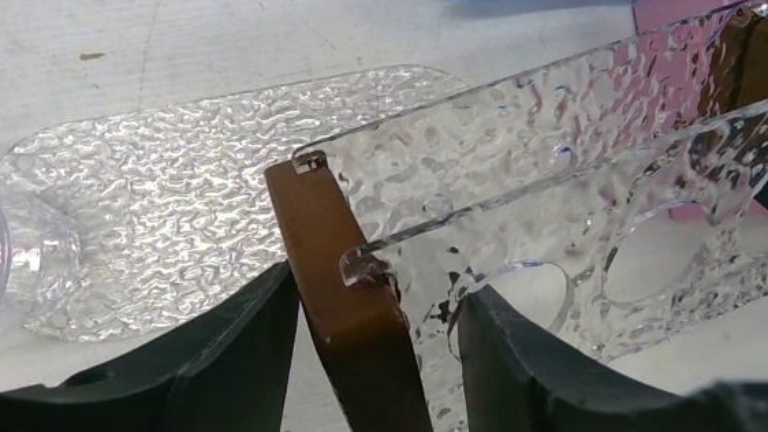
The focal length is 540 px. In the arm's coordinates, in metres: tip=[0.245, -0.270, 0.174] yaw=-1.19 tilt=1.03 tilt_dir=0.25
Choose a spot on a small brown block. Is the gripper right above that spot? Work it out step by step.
Small brown block: pixel (357, 321)
Going straight down, the gripper lands at: (376, 280)
Offset right in the picture ≈ -0.010 m
Offset up in the picture ≈ -0.009 m
Picture right, in the arm's axes = (cos(yaw), sin(yaw)) = (cos(-1.19), sin(-1.19)) = (0.372, -0.928)
Picture up, in the arm's axes = (-sin(yaw), cos(yaw)) = (0.928, 0.372)
Move = offset right · picture right + offset up · picture up = -0.010 · (0.372, -0.928) + (-0.009) · (0.928, 0.372) = (-0.012, 0.006) m
Target = tip + move = (0.245, -0.270) + (-0.012, 0.006) = (0.233, -0.264) m
Length of the move = √((-0.012)² + 0.006²) = 0.013 m
Lined up (within 0.02 m)? 0.013 < 0.02, so yes
